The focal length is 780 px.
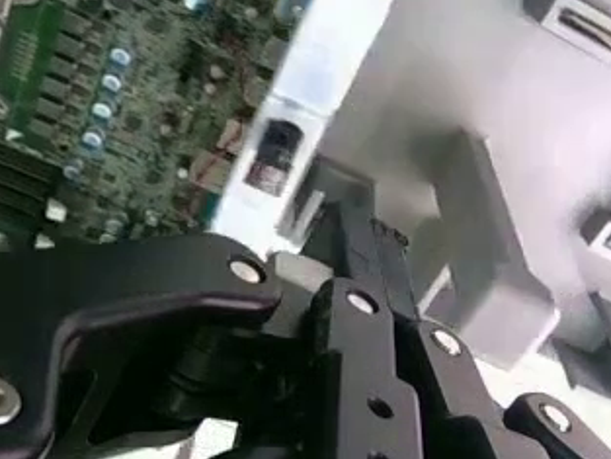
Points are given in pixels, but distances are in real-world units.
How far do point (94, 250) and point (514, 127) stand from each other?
290 mm

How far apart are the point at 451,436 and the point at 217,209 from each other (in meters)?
0.114

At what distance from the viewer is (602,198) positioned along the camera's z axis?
37.4 centimetres

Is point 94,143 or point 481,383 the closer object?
point 481,383

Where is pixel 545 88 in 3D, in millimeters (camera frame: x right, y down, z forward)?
(107, -63, 351)

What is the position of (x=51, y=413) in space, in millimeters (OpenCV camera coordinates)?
(-25, 18, 74)

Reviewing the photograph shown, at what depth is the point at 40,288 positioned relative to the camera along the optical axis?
0.091 m

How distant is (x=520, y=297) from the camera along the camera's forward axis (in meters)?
0.242

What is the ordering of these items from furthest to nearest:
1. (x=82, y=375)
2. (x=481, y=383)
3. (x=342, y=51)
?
(x=342, y=51), (x=481, y=383), (x=82, y=375)

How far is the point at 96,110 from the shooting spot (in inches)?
13.60

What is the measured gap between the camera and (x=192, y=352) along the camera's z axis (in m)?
0.108

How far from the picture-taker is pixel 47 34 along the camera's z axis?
34.0 centimetres

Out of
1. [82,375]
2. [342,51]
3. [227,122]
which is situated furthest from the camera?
[227,122]

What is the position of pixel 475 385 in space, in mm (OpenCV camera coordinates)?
(27, 25, 121)

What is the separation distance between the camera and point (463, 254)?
278mm

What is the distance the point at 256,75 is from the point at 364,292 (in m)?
0.218

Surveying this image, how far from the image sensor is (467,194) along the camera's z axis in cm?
31.9

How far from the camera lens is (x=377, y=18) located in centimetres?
18.0

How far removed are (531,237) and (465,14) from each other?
115 millimetres

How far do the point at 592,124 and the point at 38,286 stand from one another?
31.7 centimetres

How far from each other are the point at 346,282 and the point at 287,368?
2.0 centimetres

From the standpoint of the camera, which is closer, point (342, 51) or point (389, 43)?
point (342, 51)
